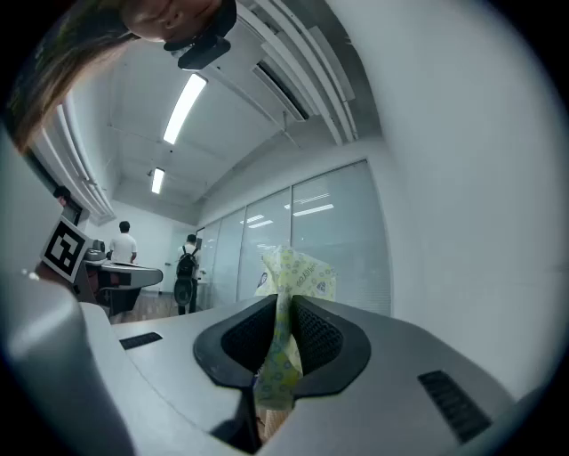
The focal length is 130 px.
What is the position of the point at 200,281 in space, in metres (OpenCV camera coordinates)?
(-1.987, 1.207, 2.725)

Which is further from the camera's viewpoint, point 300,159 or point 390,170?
point 300,159

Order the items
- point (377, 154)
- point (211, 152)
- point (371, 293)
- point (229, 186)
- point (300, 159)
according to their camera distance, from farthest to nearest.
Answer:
1. point (229, 186)
2. point (211, 152)
3. point (300, 159)
4. point (377, 154)
5. point (371, 293)

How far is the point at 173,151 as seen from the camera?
2282mm

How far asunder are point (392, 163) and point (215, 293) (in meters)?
3.655

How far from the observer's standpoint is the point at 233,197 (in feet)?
10.045

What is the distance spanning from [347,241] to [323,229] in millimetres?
309

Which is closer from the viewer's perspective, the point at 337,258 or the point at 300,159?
the point at 337,258

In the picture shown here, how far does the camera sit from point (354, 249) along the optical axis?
4.035 feet

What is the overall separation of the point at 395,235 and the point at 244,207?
2.472 meters

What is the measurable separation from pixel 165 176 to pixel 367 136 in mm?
4815

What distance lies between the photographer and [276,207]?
6.764 ft

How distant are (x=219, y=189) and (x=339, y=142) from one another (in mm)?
3622

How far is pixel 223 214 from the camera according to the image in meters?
3.140

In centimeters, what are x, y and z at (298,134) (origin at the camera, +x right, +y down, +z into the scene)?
(23.6, -181.8, 223.5)

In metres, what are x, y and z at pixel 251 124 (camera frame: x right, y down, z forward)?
(-0.606, -1.849, 1.967)

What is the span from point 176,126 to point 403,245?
3.033 meters

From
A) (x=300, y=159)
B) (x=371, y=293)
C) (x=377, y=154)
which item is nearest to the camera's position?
(x=371, y=293)

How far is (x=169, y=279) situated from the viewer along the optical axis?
3.306 m

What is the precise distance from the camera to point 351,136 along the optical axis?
1480 mm

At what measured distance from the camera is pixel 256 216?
7.593 feet

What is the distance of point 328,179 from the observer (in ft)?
5.320
